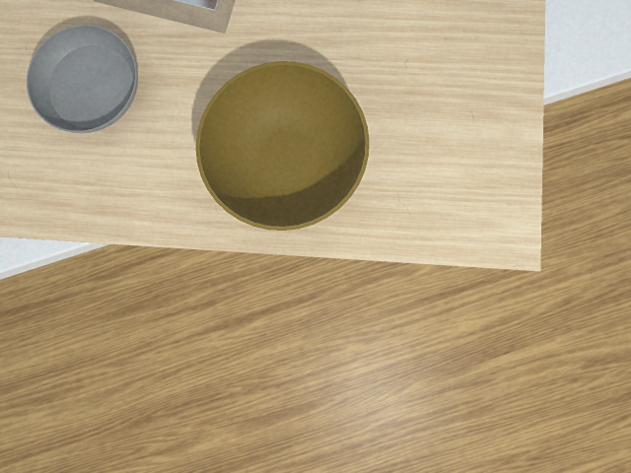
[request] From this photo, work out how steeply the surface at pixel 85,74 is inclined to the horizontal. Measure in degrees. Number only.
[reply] 0
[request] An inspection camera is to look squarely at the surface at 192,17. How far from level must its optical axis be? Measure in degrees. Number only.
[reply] 0
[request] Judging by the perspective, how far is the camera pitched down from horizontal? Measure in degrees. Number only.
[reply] 83
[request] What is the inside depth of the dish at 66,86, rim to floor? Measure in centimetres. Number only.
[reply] 1.7
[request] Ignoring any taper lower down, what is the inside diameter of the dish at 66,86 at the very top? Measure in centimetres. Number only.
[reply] 8.9
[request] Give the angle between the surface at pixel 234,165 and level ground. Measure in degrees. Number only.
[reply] 42
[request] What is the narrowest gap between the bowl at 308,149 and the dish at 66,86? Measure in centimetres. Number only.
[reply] 7.2
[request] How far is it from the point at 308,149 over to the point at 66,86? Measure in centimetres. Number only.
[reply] 21.3
